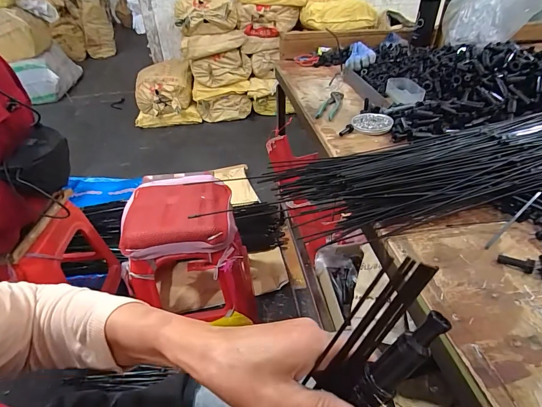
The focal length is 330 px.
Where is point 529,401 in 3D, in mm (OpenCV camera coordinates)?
(235, 180, 294)

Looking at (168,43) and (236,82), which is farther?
(168,43)

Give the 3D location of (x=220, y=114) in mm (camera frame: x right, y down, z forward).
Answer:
(-358, -629, 2312)

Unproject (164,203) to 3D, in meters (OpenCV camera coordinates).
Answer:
(-0.314, -0.001, 0.965)

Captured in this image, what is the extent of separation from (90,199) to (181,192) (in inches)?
37.61

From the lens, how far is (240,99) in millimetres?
2260

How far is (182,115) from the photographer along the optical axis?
2.235 meters

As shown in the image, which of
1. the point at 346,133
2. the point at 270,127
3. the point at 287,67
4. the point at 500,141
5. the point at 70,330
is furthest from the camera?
the point at 270,127

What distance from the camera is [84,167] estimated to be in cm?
209.9

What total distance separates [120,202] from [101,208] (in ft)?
0.284

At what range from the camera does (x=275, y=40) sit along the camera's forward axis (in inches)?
81.02

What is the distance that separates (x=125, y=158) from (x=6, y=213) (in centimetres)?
138.0

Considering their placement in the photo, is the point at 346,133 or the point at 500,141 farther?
the point at 346,133

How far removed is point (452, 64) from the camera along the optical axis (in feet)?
2.649

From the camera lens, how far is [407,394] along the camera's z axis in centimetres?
92.0

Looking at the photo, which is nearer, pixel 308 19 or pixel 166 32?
pixel 308 19

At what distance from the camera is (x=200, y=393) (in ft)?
1.340

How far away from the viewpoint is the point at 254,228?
1.413 m

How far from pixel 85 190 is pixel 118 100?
1.145 m

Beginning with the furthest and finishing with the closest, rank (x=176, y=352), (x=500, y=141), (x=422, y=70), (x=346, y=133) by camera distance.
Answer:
(x=422, y=70)
(x=346, y=133)
(x=500, y=141)
(x=176, y=352)

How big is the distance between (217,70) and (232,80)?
117 millimetres

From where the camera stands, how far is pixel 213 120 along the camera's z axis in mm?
2342

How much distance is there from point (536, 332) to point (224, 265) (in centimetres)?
73.1
